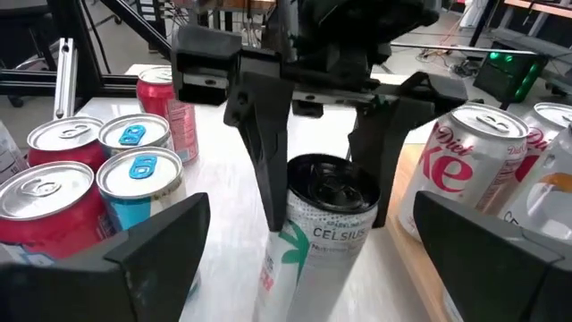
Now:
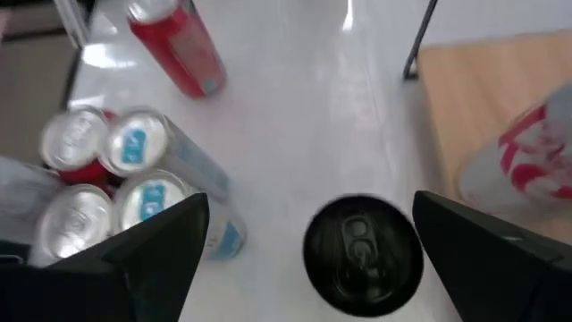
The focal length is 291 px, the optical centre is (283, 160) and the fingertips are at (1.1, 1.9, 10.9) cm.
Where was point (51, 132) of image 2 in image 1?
[43, 131]
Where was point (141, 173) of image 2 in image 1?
[135, 148]
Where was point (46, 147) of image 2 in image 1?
[34, 138]
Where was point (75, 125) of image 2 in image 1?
[72, 128]
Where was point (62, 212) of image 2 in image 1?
[31, 179]
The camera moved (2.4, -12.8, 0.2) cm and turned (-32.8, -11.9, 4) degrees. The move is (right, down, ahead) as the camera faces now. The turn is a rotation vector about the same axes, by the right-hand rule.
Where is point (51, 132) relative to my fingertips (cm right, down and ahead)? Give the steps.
Same point in image 1: (43, 131)
Lens distortion: small
Corrected for the turn = (43, 131) rotated by (32.8, 11.9, -4) degrees = (85, -32)
Parallax in y = -32 - 132 = -164 px
Pixels from centre = -32 - 160 = -192 px
Depth = (focal length * move down - pixels from centre * move ahead) / parallax = (291 * (-12.8) - (-192) * 0.2) / (-164) = (-3724.8 - (-38.4)) / (-164) = -3686.4 / (-164) = 22.5 cm
Right of the camera ≈ -18.2 cm
Down from the camera ≈ -2.2 cm
Offset = (right, down, depth) - fingertips = (-18.2, -2.2, 22.5) - (1.1, 1.9, 10.9) = (-19.3, -4.1, 11.6) cm
Would closing now pinch that exact spot? no
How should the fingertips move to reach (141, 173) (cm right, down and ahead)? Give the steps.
Same point in image 1: (135, 148)
Lens distortion: small
Corrected for the turn = (135, 148) rotated by (32.8, 11.9, -4) degrees = (178, -24)
Parallax in y = -24 - 173 = -197 px
Pixels from centre = -24 - 160 = -184 px
Depth = (focal length * move down - pixels from centre * move ahead) / parallax = (291 * (-12.8) - (-184) * 0.2) / (-197) = (-3724.8 - (-36.8)) / (-197) = -3688 / (-197) = 18.7 cm
Right of the camera = (x - centre x) * depth / focal length = (141 - 283) * 18.7 / 291 = -9.1 cm
Down from the camera = (y - centre y) * depth / focal length = (173 - 160) * 18.7 / 291 = 0.8 cm
Offset = (right, down, depth) - fingertips = (-9.1, 0.8, 18.7) - (1.1, 1.9, 10.9) = (-10.2, -1.1, 7.8) cm
Would closing now pinch that exact spot? no
